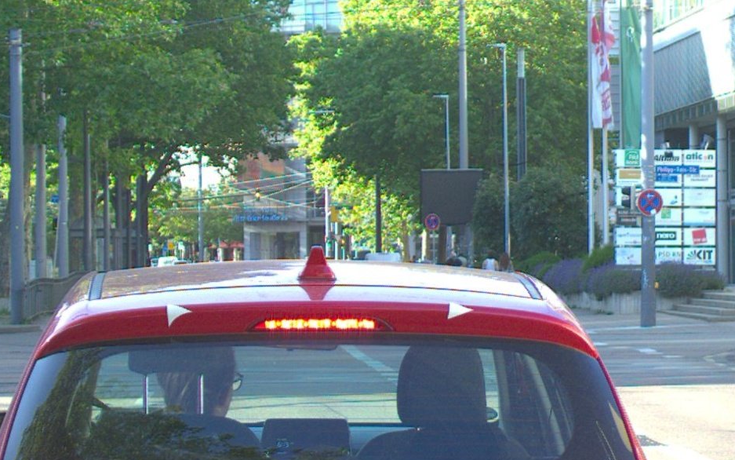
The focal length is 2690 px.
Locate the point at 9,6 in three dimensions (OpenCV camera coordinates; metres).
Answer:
(-8.33, -5.15, 62.94)

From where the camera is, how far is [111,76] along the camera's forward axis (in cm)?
6446

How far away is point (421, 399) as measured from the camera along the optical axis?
213 inches

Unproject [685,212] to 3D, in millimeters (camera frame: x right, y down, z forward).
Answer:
(7092, -396, 59757)

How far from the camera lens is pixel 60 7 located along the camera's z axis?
6573 centimetres

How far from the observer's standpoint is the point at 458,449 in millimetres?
5332

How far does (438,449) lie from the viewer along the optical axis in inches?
210

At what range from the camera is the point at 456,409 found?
17.3ft

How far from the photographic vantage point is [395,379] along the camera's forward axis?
5350mm

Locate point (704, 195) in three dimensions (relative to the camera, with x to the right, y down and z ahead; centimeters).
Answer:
(863, -90, 6859)

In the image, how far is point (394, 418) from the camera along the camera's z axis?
5.34 meters

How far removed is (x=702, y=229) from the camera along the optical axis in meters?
68.5
